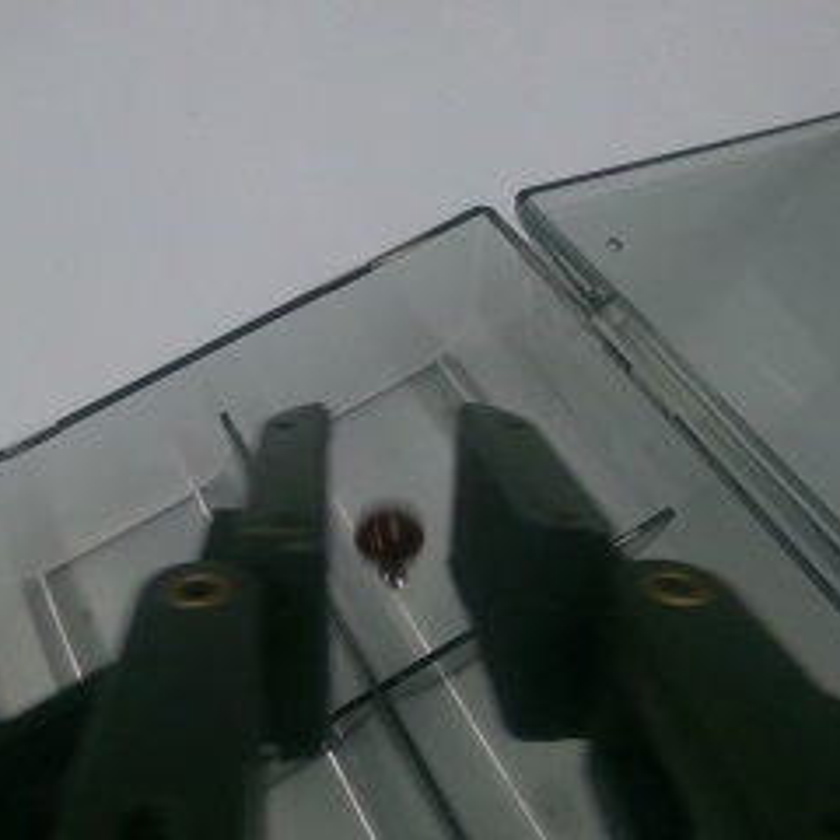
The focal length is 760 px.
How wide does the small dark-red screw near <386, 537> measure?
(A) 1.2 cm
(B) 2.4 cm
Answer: (A)
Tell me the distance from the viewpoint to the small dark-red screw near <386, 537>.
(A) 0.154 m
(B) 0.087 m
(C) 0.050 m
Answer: (A)
